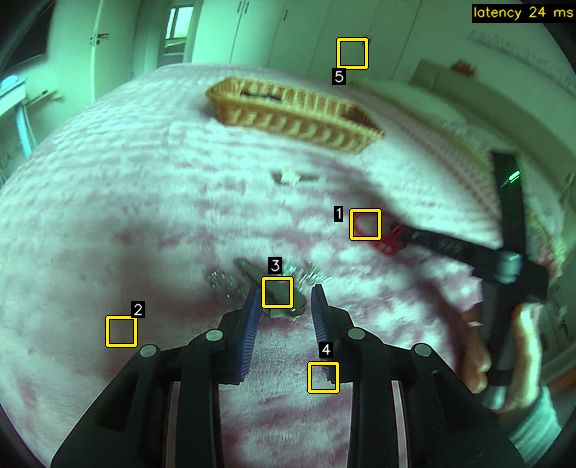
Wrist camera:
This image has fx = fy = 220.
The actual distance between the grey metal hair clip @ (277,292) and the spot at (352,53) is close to 2505 mm.
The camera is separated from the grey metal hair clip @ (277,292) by 137 mm.
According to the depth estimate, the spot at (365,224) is 225 mm from the camera.
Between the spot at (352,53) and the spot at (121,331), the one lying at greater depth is the spot at (352,53).
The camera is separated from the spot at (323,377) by 113 mm.
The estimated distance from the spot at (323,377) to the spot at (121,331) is 125 mm.
